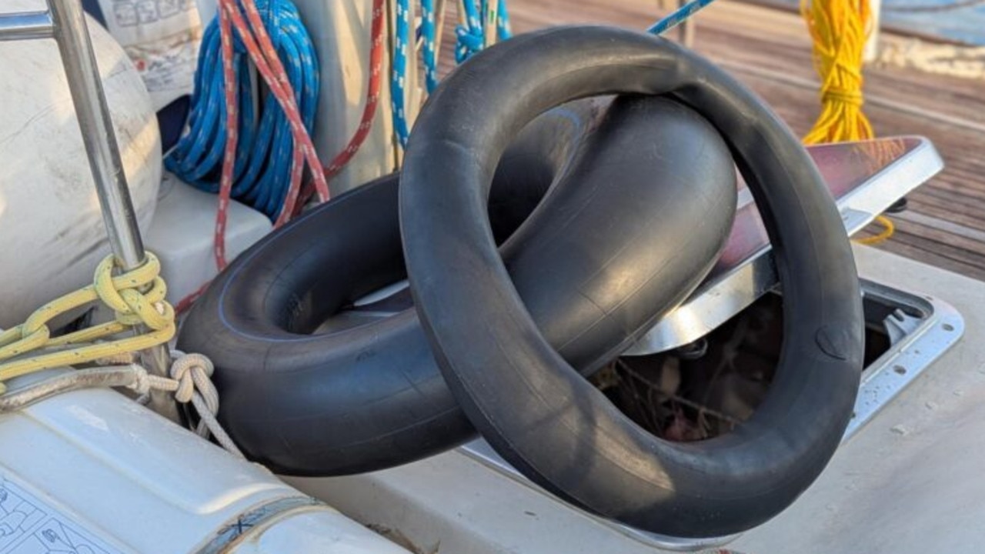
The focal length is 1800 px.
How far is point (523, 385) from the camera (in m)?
1.560
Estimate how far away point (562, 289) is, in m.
1.662
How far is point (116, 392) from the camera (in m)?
1.721
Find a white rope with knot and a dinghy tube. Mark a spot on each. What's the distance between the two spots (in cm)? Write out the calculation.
White rope with knot: pixel (190, 392), depth ≈ 177.9 cm
Dinghy tube: pixel (545, 258), depth ≈ 168.2 cm
Gap in the image plane ≈ 37.2 cm
Depth gap = 177.9 - 168.2 = 9.7 cm
Straight-line distance = √(gap in the image plane² + depth gap²) = √(37.2² + 9.7²) = 38.4 cm
